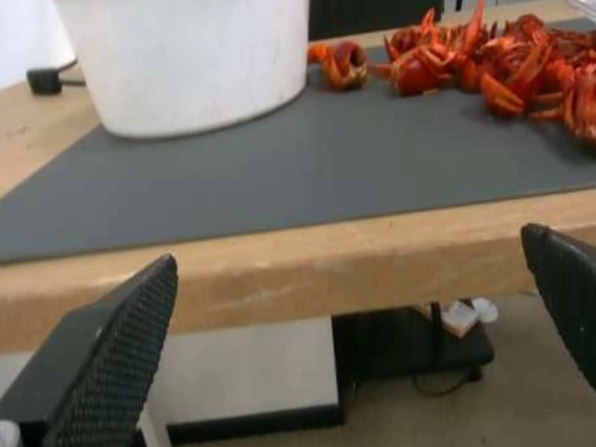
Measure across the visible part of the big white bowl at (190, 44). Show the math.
Actual size ≈ 17.4 cm
Opposite edges: (79, 60), (307, 29)
Size in the image = sqrt((307 - 79)^2 + (60 - 29)^2) = 230 px
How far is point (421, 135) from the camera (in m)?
0.24
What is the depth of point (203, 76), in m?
0.29
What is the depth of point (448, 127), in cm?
24.9
